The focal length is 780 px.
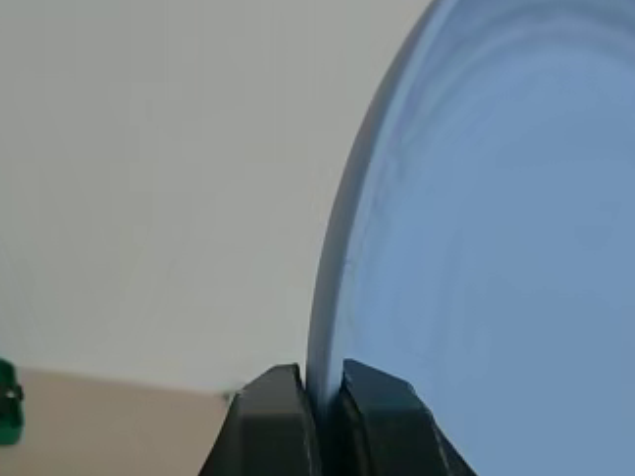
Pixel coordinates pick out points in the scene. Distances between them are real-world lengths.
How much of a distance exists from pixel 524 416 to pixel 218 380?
0.568 meters

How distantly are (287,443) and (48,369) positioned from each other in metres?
0.597

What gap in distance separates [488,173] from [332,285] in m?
0.059

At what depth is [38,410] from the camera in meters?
0.567

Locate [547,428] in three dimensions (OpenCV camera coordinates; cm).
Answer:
(4.2, 3.5, 14.4)

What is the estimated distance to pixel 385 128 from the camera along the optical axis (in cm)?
10.9

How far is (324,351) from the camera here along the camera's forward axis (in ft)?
0.297

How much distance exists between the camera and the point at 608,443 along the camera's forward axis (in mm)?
155

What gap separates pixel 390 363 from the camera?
121 millimetres

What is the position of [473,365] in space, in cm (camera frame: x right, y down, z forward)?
(2.7, 2.2, 13.5)

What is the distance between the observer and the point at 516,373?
0.141m

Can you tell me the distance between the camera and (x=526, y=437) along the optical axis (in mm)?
139

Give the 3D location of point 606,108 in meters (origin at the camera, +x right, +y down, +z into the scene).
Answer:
(0.059, -0.026, 0.169)

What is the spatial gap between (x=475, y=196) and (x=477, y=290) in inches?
0.67

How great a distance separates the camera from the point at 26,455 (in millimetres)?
507

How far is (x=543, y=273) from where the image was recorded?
15.1 cm
